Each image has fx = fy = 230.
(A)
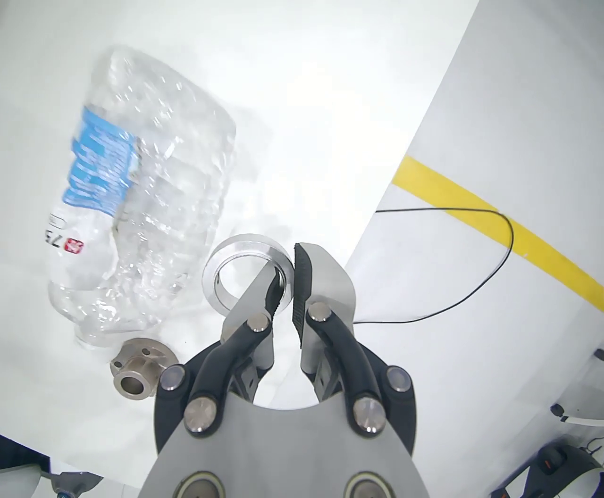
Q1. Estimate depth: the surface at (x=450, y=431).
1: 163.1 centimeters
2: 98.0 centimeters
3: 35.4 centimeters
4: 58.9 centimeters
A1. 2

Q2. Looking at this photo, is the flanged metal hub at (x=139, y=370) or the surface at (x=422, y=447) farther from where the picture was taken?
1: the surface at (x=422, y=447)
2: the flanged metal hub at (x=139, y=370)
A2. 1

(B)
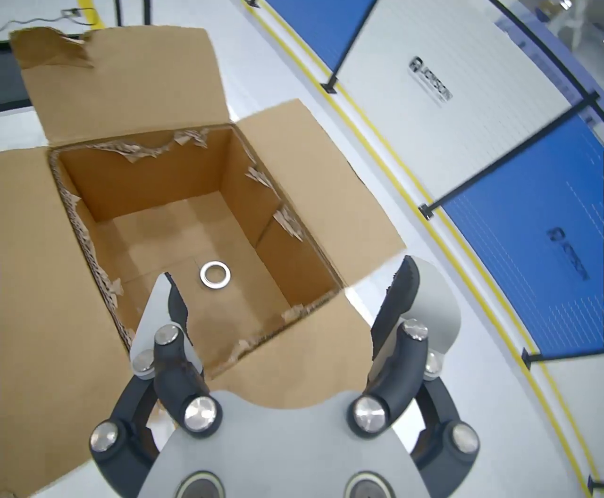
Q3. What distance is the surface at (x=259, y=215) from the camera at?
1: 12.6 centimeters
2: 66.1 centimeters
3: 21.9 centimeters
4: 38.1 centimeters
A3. 4

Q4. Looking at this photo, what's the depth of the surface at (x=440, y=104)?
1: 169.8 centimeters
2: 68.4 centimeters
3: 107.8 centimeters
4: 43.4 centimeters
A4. 1

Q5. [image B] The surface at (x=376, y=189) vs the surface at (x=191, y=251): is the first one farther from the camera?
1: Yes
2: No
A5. 1

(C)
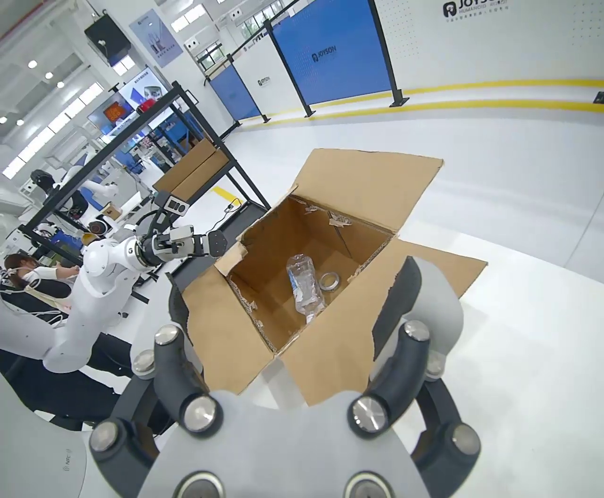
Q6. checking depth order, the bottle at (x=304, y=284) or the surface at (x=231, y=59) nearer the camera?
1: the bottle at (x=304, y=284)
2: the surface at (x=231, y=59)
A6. 1

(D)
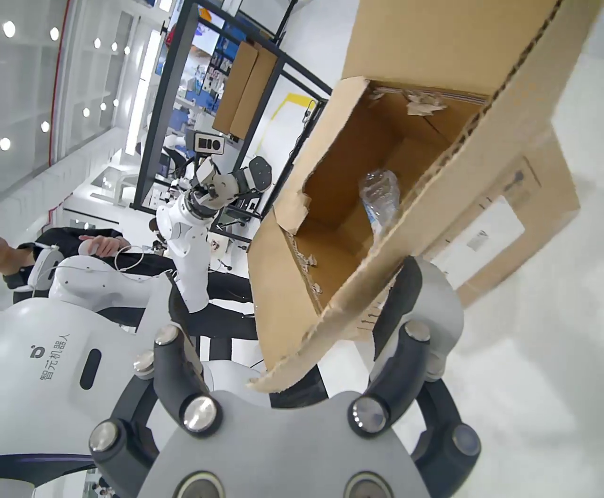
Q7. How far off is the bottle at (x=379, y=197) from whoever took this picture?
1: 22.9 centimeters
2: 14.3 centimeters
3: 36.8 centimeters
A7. 3

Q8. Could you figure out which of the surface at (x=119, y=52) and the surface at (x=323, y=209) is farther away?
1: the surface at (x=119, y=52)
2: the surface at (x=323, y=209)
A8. 1

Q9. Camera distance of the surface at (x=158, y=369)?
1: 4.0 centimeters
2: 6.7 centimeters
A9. 2

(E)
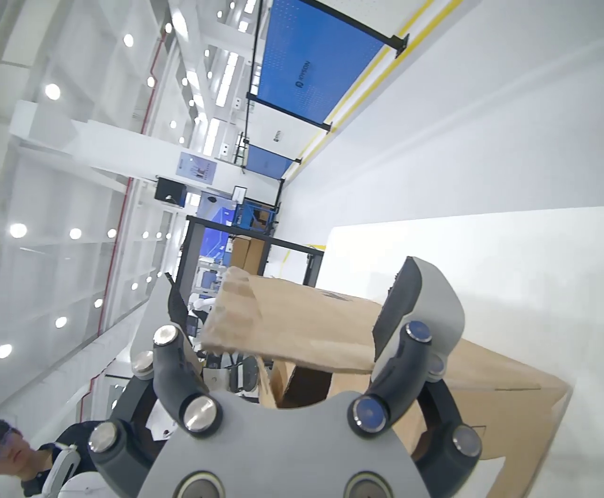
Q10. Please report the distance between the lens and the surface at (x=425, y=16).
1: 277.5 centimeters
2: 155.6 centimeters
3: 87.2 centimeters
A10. 2

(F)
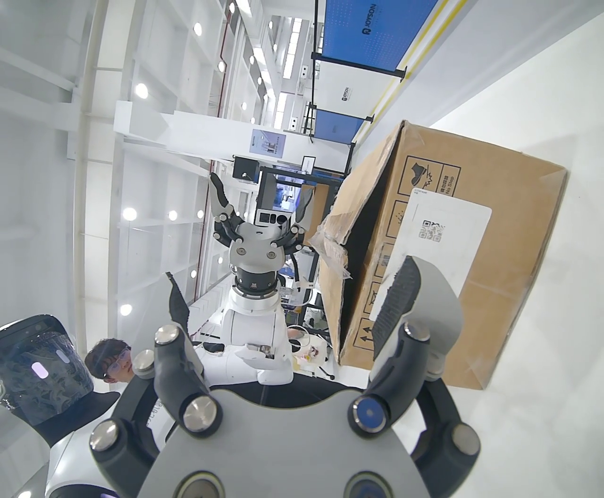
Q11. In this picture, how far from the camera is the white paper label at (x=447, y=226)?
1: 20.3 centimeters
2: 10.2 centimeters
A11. 1

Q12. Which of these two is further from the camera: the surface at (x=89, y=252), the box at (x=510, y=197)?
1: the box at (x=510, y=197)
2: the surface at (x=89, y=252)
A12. 2

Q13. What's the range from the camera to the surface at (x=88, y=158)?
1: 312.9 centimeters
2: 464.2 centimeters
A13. 1

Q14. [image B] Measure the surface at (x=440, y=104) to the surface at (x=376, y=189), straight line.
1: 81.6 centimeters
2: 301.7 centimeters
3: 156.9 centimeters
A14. 1

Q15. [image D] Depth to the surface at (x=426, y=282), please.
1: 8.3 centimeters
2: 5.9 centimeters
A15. 1

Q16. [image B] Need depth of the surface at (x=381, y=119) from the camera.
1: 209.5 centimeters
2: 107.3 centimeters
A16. 1

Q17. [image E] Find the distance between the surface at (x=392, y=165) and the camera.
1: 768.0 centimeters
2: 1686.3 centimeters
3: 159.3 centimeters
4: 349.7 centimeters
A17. 3

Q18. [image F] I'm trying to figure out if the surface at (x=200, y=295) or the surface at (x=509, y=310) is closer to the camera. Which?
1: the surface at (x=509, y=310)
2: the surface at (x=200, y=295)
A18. 1

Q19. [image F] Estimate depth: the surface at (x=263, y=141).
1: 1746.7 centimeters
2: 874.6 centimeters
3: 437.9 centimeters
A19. 3

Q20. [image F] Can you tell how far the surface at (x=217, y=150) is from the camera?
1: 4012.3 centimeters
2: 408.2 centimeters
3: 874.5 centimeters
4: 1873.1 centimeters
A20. 2

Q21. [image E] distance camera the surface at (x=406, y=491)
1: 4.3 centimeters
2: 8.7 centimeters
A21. 1

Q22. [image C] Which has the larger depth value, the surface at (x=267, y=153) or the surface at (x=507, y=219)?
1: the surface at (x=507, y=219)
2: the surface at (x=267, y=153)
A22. 2

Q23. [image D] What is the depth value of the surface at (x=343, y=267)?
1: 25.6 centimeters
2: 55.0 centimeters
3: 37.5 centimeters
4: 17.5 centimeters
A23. 3

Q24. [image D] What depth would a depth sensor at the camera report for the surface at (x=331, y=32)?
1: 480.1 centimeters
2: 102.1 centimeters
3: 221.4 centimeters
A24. 3

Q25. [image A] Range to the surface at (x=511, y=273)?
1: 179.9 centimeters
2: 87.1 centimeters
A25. 2

